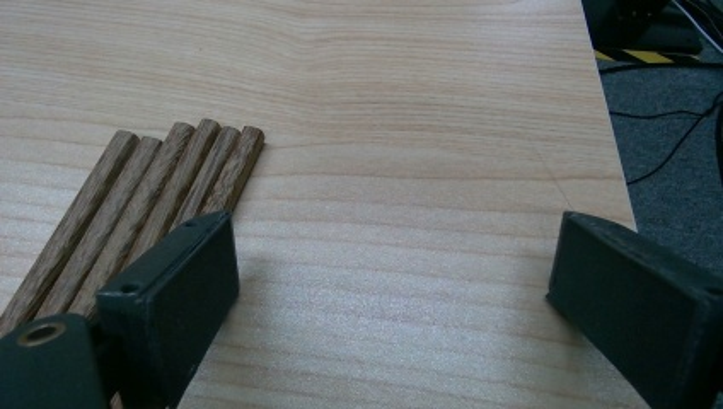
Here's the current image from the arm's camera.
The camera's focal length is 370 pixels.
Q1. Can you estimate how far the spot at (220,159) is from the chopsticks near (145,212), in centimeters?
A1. 2.6 centimeters

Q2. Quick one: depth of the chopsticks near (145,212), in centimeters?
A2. 10.6 centimeters

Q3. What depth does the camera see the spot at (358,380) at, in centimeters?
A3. 9.0 centimeters

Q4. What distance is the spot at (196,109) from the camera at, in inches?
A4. 5.2 inches

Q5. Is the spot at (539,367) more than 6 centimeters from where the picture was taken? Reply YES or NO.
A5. YES

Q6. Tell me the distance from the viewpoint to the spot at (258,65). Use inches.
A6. 5.6 inches

